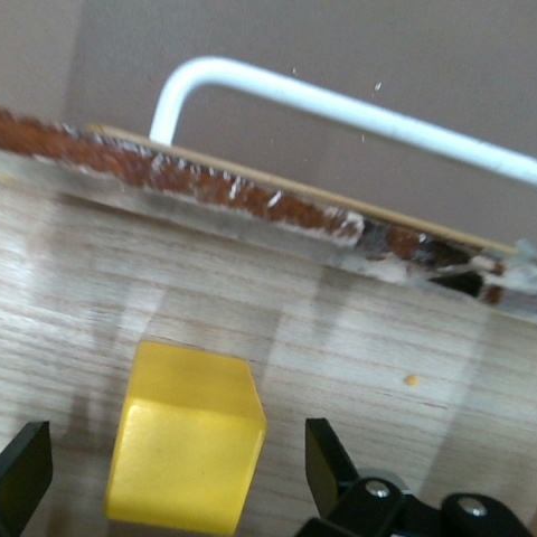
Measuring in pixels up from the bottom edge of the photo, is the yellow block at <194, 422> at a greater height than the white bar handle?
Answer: no
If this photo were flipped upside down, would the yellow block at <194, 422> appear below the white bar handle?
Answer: no
